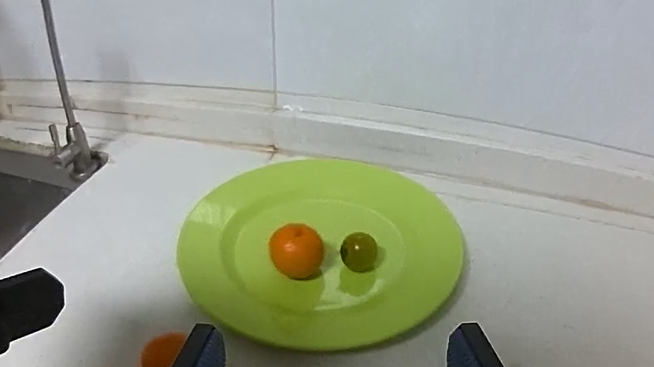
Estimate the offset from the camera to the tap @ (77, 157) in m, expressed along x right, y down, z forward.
(-0.298, -0.059, 0.470)
